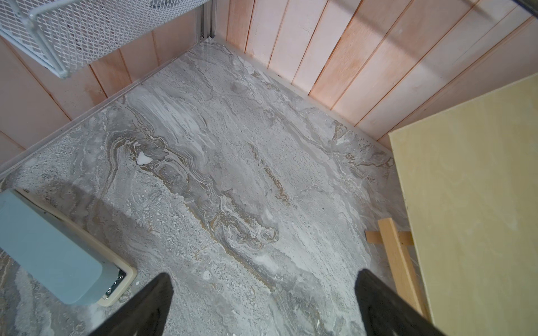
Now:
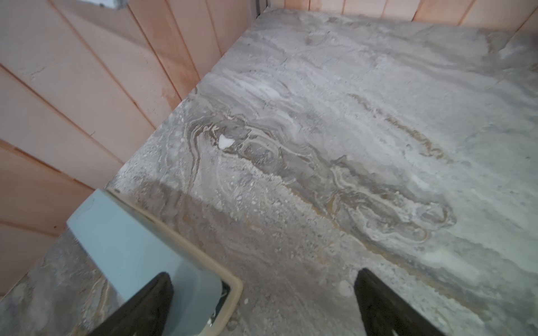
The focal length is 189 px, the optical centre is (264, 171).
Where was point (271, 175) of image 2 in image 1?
[176, 194]
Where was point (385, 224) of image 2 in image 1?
[241, 238]
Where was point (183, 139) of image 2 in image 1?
[103, 147]
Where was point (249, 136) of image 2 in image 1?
[165, 158]
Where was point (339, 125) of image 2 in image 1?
[234, 166]
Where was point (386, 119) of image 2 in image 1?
[264, 168]
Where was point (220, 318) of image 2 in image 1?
[114, 294]
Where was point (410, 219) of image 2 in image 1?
[256, 236]
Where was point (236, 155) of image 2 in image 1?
[151, 173]
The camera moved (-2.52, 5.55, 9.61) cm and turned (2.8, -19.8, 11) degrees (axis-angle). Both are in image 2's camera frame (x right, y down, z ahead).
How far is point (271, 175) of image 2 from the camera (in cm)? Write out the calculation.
Match in image 1: (176, 194)
Lens distortion: small
With the camera's turn undone = (176, 194) rotated by (-2.8, 19.8, -11) degrees = (252, 210)
Parallax in y = 210 - 175 = 35 px
Pixels from centre = 210 - 171 = 39 px
Depth = (focal length * move down - pixels from centre * move ahead) / parallax = (189 * 5.55 - 39 * 9.61) / 35 = (1048.95 - 374.79) / 35 = 674.16 / 35 = 19.3 cm
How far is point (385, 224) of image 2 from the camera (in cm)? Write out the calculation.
Match in image 1: (241, 238)
Lens distortion: small
With the camera's turn undone = (241, 238) rotated by (-2.8, 19.8, -11) degrees = (322, 248)
Parallax in x = 322 - 385 = -63 px
Pixels from centre = 322 - 264 = 58 px
Depth = (focal length * move right - pixels from centre * move ahead) / parallax = (189 * (-2.52) - 58 * 9.61) / (-63) = (-476.28 - 557.38) / (-63) = -1033.66 / (-63) = 16.4 cm
